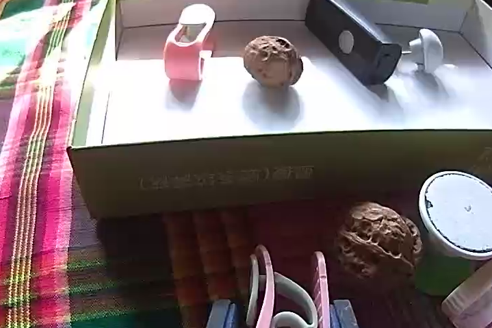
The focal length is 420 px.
Operator: Between the claim that the white lid is further left than the walnut and the claim that the walnut is further left than the white lid, which is mistaken, the second claim or the first claim?
Robot: The first claim.
Operator: If a visual-servo error is the white lid's pixel position minus the walnut's, does the x part of that error point left or right?
Robot: Right.
Operator: A helper must lay a rope straight from the camera to one object. Which requires the longest rope, the white lid or the walnut?
Robot: The walnut.
Operator: In a depth map where nearer surfaces are rendered brighter, which of the white lid or the walnut would appear brighter?
Robot: The white lid.
